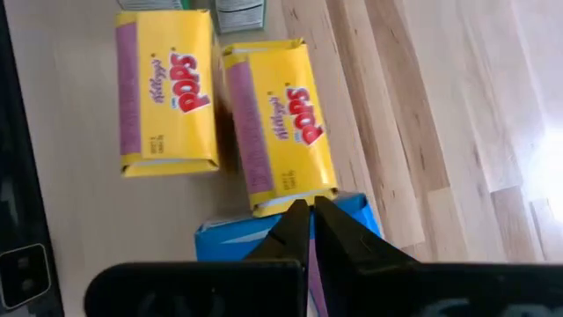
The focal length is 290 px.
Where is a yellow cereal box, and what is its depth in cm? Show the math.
Pixel: (164, 38)
Edges: (119, 94), (212, 90)
Size in the image = √((212 − 119)² + (94 − 90)²) = 93 px
Real size ≈ 3.8 cm
Distance = focal length × real size ÷ size in the image = 290 × 3.8 ÷ 93 = 11.8 cm
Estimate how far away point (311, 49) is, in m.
0.31
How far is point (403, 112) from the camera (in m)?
0.31
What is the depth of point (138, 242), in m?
0.27
